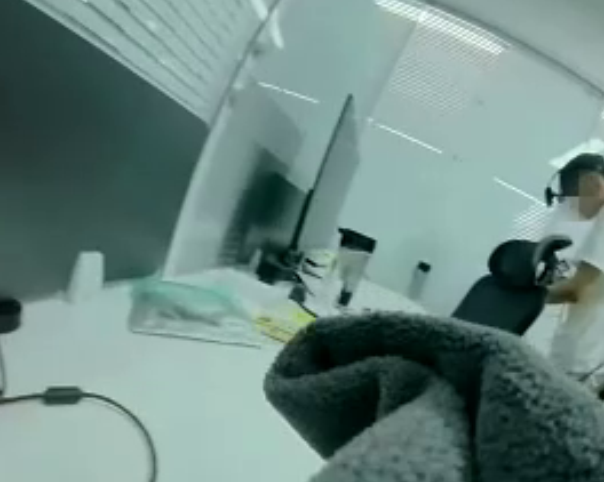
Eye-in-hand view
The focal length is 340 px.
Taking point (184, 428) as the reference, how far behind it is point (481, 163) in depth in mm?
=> 1522
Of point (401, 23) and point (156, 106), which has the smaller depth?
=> point (156, 106)
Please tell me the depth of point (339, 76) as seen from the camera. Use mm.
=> 1171
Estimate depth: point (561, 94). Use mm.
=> 1696
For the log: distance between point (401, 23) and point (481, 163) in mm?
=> 825
